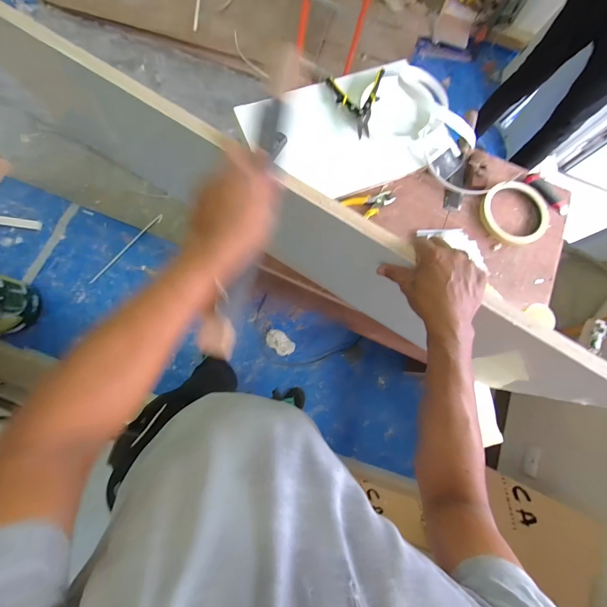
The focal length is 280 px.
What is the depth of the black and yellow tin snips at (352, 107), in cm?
79.0
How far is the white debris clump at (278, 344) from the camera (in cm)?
144.3
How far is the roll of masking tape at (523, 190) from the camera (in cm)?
78.4
